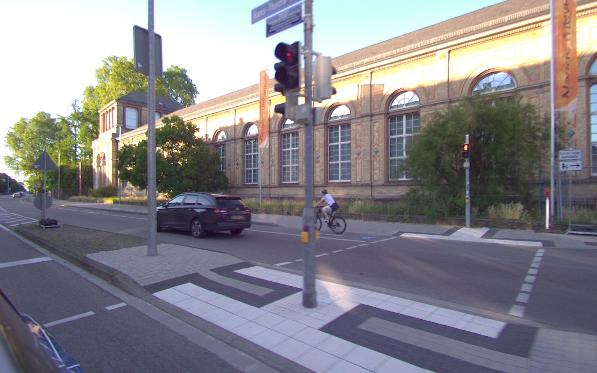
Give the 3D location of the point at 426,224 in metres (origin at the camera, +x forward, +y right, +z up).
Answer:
(13.01, 5.55, -1.61)

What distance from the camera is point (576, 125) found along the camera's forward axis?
47.4ft

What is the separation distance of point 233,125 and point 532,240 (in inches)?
1040

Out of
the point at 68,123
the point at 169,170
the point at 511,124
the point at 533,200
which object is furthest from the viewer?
the point at 68,123

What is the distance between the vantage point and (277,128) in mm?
27080

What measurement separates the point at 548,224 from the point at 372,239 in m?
6.16

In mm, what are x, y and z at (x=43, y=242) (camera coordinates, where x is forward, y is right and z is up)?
(8371, -6753, -1493)

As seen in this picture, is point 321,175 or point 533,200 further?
point 321,175

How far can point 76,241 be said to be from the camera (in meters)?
8.31

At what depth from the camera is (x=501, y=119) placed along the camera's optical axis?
1201 cm

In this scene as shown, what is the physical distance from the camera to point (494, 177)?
13193 millimetres

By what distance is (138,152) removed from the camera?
26.1 m

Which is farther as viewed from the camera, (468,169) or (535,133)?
(468,169)

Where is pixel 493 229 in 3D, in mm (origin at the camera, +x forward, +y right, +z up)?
(11459, 7394, -1576)

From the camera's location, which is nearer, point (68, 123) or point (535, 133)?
point (535, 133)

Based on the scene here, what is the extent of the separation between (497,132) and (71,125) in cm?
8166

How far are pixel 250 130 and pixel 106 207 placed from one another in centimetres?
1681

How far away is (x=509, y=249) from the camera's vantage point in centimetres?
825

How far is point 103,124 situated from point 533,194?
64776 millimetres

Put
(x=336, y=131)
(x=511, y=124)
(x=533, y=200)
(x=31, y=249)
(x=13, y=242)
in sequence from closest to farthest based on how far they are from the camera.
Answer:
(x=31, y=249) → (x=13, y=242) → (x=511, y=124) → (x=533, y=200) → (x=336, y=131)

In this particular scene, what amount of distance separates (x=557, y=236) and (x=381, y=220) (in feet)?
20.7

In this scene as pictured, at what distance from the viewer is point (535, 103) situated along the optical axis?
15381 mm

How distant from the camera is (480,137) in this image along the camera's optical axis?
13.4m
